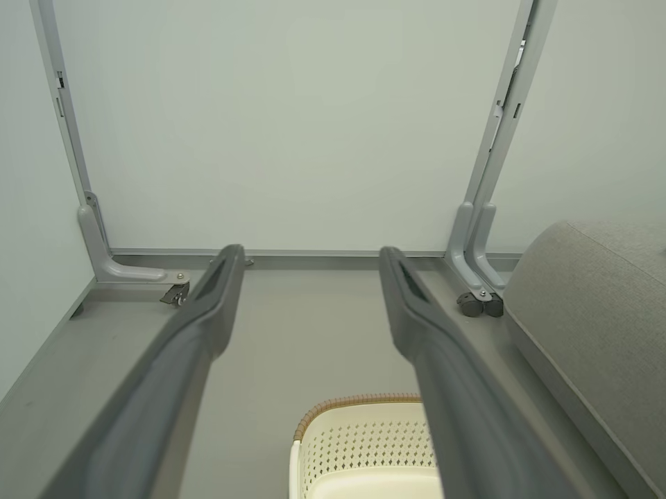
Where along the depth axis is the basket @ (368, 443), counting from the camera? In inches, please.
Maybe 20.5 in.
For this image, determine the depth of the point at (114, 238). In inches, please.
I'd estimate 32.3 in.
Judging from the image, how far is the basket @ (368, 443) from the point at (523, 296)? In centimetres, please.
I'd say 42.5 cm.
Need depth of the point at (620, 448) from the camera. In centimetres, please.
I'd estimate 50.7 cm.
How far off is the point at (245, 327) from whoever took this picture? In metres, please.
0.774 m or so.
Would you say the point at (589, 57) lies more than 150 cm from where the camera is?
no
